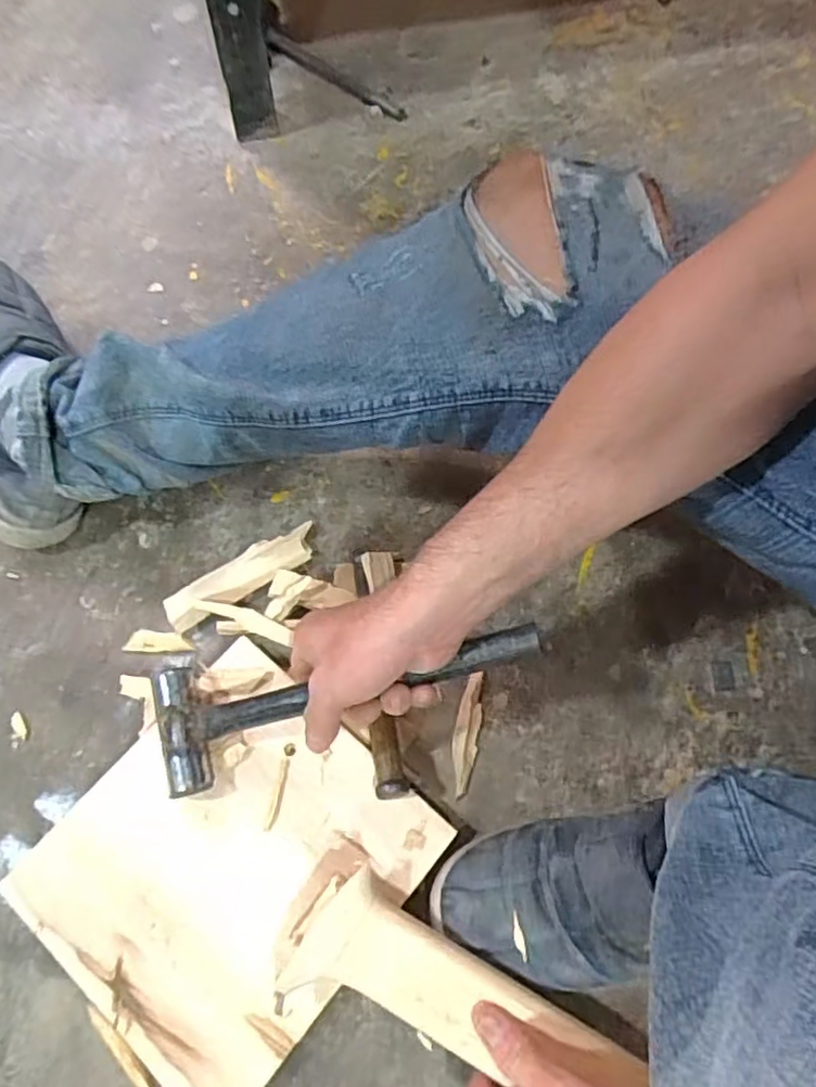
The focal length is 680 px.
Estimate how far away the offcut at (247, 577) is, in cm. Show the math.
Edge pixels: (165, 613), (312, 525)
Physical span parallel to the image plane: about 14.6 cm
Span in pixels = sqrt((312 - 165)^2 + (613 - 525)^2) = 171 px
Depth = focal length * physical span / span in pixels = 680 * 14.6 / 171 = 58.1 cm
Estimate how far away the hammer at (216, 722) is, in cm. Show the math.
Edge pixels: (152, 691), (542, 644)
Physical span parallel to the image plane: about 26.9 cm
Span in pixels = sqrt((542 - 152)^2 + (691 - 644)^2) = 393 px
Depth = focal length * physical span / span in pixels = 680 * 26.9 / 393 = 46.5 cm
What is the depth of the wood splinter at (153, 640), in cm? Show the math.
Edge pixels: (125, 643), (193, 647)
Physical span parallel to the image plane: about 5.6 cm
Span in pixels = sqrt((193 - 125)^2 + (647 - 643)^2) = 68 px
Depth = focal length * physical span / span in pixels = 680 * 5.6 / 68 = 56.0 cm
